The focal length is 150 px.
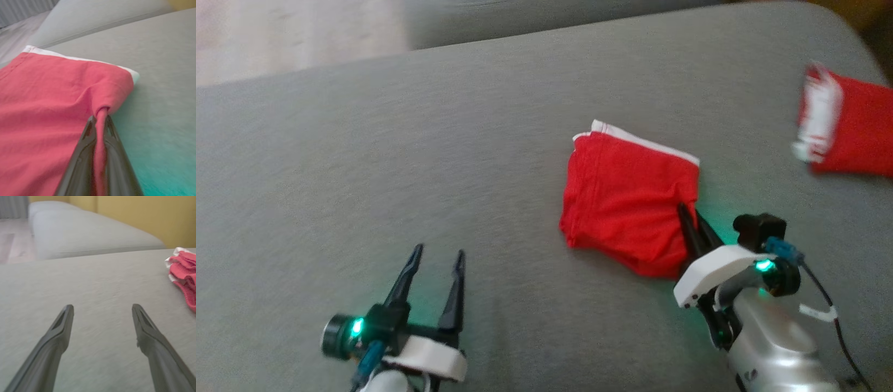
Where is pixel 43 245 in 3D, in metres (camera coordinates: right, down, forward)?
(-0.219, -0.196, 0.604)

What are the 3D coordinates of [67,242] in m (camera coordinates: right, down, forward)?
(-0.117, -0.194, 0.562)

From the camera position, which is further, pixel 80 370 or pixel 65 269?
pixel 65 269

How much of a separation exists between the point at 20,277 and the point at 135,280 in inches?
8.05

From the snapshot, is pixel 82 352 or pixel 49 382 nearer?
pixel 49 382

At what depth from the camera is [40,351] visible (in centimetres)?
6.9

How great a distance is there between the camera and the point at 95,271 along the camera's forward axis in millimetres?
286

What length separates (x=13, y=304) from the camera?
20.0 centimetres

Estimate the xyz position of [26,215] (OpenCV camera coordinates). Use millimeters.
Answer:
(-1458, -1618, 3057)

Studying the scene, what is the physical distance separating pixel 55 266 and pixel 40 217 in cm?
94.2

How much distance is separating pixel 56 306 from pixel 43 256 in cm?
42.7

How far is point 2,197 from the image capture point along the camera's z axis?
2784 mm

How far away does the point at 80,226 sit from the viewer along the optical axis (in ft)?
2.37

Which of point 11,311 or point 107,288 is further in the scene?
point 107,288

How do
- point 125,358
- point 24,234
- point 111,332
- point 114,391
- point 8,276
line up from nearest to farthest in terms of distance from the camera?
point 114,391, point 125,358, point 111,332, point 8,276, point 24,234

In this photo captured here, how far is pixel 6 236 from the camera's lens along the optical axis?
184.2cm

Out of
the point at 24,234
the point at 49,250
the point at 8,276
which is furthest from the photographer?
the point at 24,234

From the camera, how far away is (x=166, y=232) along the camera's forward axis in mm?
733

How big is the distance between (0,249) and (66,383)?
5.668 feet

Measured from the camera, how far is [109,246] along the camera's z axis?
581 mm

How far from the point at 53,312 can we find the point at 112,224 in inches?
29.41

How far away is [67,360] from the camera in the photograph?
0.459ft

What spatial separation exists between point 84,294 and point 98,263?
0.12 m
